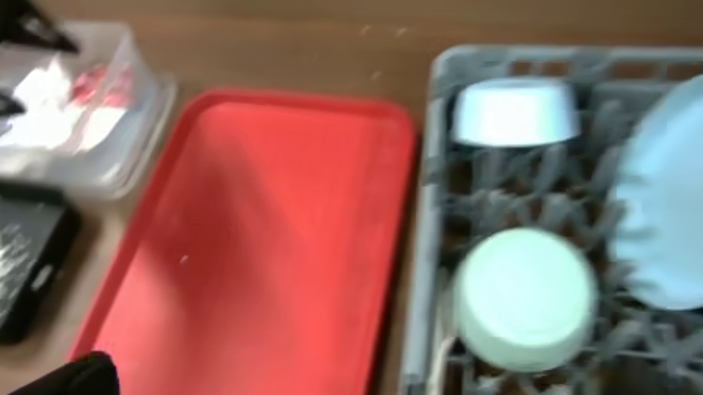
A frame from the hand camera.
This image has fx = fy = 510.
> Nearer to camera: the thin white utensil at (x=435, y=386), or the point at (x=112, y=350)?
The thin white utensil at (x=435, y=386)
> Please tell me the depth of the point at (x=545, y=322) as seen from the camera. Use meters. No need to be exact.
About 0.38m
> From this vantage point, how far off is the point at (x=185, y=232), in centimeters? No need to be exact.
About 57cm
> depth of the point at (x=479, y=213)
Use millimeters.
About 520mm
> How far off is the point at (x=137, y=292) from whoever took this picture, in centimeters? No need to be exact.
About 55cm
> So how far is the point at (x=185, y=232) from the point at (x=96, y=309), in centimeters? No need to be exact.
About 12cm
